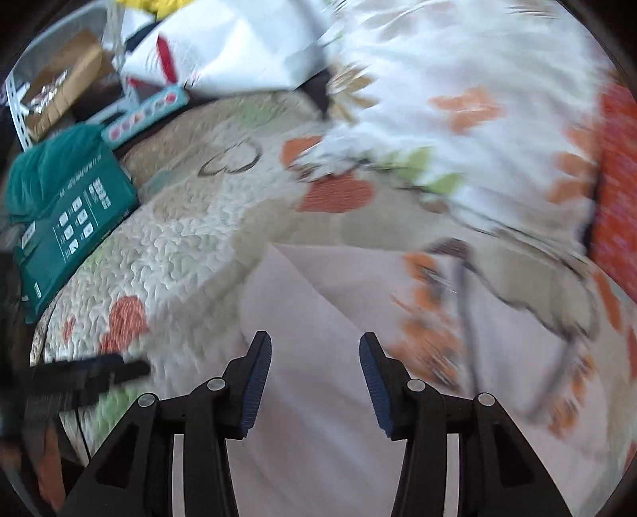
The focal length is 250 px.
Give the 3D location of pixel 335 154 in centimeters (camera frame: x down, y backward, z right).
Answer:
(-16.2, -30.6, 2.8)

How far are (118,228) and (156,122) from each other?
0.27 meters

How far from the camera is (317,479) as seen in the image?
0.13 m

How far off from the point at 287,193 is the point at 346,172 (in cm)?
8.6

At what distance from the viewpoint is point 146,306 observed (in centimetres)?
22.6

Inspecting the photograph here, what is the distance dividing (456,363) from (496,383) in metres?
0.04

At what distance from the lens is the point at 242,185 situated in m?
0.32

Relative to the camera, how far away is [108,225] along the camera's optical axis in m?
0.29

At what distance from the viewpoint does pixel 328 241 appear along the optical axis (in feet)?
0.84

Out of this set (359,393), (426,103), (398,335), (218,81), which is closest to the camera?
(359,393)

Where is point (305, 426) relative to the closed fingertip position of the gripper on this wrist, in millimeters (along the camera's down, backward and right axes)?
(77, -26, -8)

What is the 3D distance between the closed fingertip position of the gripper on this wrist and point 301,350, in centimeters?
6.2

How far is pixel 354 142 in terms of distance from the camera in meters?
0.29

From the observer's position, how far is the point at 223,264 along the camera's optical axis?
25.0 cm

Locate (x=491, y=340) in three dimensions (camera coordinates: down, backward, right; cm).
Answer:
(6.2, -17.5, 16.3)

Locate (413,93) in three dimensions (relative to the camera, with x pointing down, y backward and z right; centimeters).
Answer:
(-21.6, -21.7, 11.9)

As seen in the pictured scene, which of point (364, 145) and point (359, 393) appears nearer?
point (359, 393)

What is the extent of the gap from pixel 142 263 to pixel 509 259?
445mm

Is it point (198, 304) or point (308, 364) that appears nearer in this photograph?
point (308, 364)

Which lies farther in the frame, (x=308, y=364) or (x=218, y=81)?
(x=218, y=81)

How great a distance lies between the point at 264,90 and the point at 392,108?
346 mm

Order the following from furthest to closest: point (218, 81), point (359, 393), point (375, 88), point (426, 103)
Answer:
point (218, 81) > point (375, 88) > point (426, 103) > point (359, 393)

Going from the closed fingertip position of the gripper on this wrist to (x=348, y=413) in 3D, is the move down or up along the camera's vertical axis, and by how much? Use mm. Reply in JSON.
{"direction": "down", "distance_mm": 67}

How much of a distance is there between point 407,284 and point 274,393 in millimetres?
149

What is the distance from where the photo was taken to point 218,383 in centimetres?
7.3

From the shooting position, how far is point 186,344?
203 mm

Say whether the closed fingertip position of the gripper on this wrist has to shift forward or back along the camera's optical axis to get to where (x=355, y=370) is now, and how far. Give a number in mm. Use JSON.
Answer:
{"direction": "forward", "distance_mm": 43}
